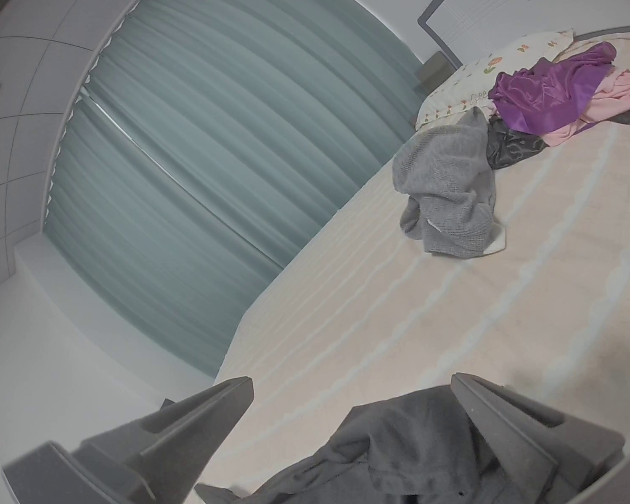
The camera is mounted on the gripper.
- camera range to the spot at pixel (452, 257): 24.0 centimeters
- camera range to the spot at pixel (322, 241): 93.4 centimeters
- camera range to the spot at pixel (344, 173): 135.7 centimeters
